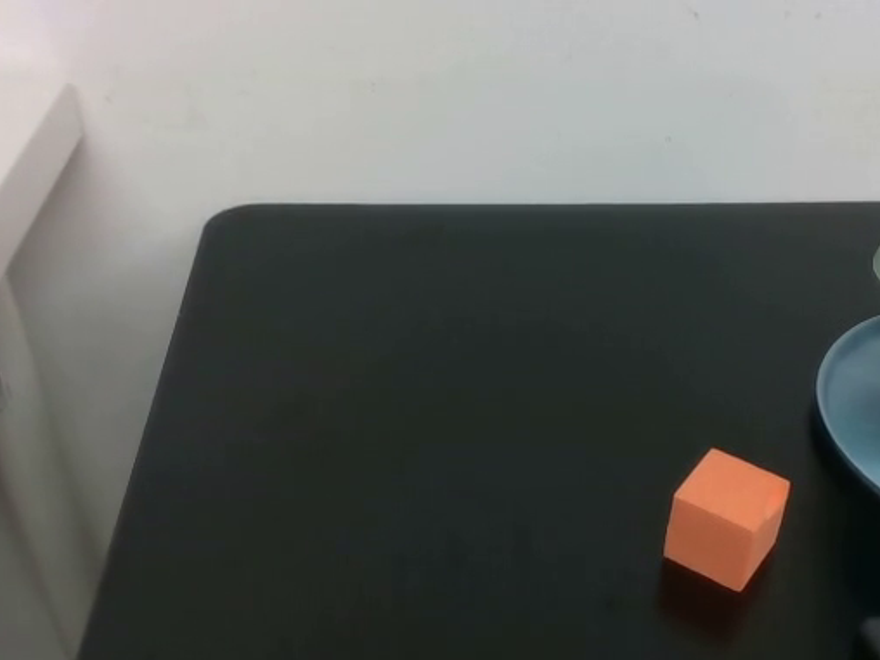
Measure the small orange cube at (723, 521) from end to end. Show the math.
Real size ≈ 5.2 cm
Edges: (700, 576), (749, 463)
Apparent size = √((749 - 700)² + (576 - 463)²) = 123 px
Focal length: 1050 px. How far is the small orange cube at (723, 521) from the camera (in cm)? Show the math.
Depth = focal length × real size / apparent size = 1050 × 5.2 / 123 = 44.4 cm
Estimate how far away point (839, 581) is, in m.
0.446
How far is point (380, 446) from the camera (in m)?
0.501
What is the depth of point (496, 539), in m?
0.455
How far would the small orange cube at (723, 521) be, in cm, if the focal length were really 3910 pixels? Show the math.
Depth = focal length × real size / apparent size = 3910 × 5.2 / 123 = 165.3 cm
